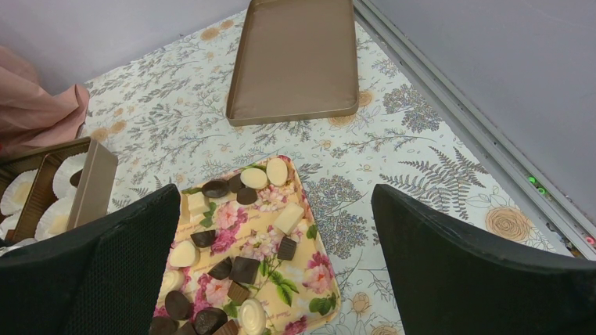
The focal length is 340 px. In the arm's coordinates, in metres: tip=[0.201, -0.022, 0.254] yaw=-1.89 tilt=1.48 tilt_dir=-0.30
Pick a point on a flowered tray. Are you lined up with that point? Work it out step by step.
Flowered tray: at (295, 288)
Spot straight below the gripper: (337, 298)
Offset right in the picture ≈ -0.046 m
Offset up in the picture ≈ 0.014 m
Picture right, in the arm's axes = (cos(yaw), sin(yaw)) = (cos(-1.89), sin(-1.89)) = (-0.314, -0.949)
Picture up, in the arm's axes = (-sin(yaw), cos(yaw)) = (0.949, -0.314)
Move = offset right × picture right + offset up × picture up = -0.046 × (-0.314, -0.949) + 0.014 × (0.949, -0.314) = (0.028, 0.039) m
Target = tip + move = (0.201, -0.022) + (0.028, 0.039) = (0.229, 0.017) m
Length of the move = √(0.028² + 0.039²) = 0.048 m
Lined up (within 0.02 m)? 0.048 ≥ 0.02, so no
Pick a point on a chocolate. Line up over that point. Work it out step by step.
Chocolate: at (246, 264)
Spot straight below the gripper: (337, 298)
Offset right in the picture ≈ -0.097 m
Offset up in the picture ≈ 0.039 m
Picture right, in the arm's axes = (cos(yaw), sin(yaw)) = (cos(-1.89), sin(-1.89)) = (-0.314, -0.949)
Picture up, in the arm's axes = (-sin(yaw), cos(yaw)) = (0.949, -0.314)
Move = offset right × picture right + offset up × picture up = -0.097 × (-0.314, -0.949) + 0.039 × (0.949, -0.314) = (0.067, 0.080) m
Target = tip + move = (0.201, -0.022) + (0.067, 0.080) = (0.268, 0.058) m
Length of the move = √(0.067² + 0.080²) = 0.104 m
Lined up before moving (within 0.02 m)? 0.104 ≥ 0.02, so no
